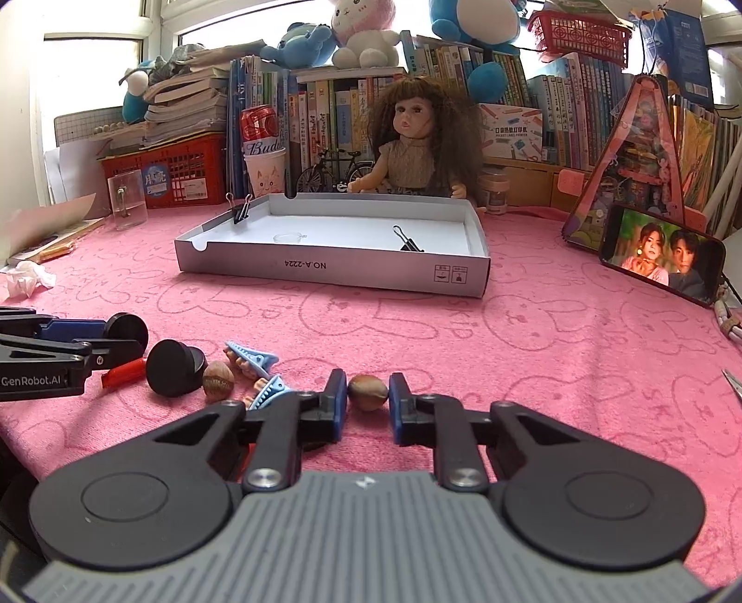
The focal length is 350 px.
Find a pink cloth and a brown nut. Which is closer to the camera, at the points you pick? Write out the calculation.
Pink cloth: at (533, 334), depth ≈ 23.0 cm
Brown nut: at (367, 392), depth ≈ 15.4 cm
Depths: 15.4 < 23.0
Closer to the camera: brown nut
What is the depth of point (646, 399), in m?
0.158
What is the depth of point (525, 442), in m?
0.065
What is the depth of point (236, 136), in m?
0.608
